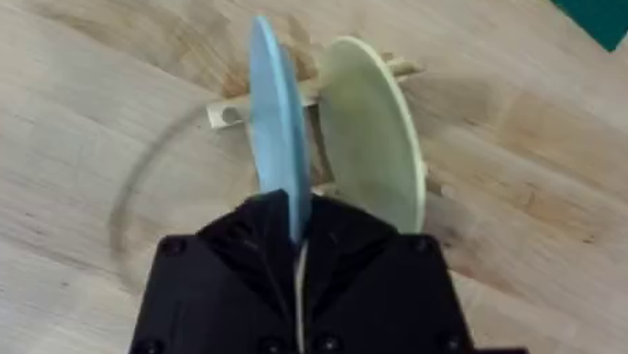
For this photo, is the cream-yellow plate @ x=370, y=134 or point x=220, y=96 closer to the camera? The cream-yellow plate @ x=370, y=134
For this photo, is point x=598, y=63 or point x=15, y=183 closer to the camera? Point x=15, y=183
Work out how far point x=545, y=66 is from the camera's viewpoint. 342 millimetres
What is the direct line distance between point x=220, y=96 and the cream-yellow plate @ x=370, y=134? 118 millimetres
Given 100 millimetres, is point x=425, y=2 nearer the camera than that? No
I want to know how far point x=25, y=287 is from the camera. 307 millimetres
